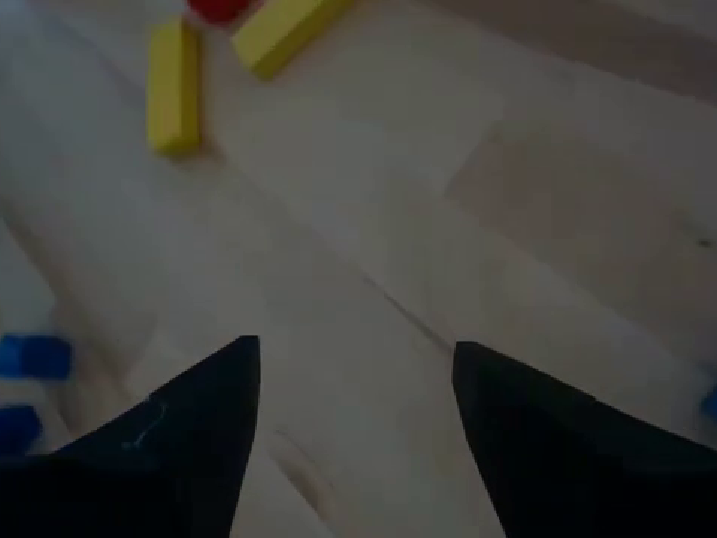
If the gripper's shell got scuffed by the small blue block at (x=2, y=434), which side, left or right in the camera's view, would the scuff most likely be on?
left
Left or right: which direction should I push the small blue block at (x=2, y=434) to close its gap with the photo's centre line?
right
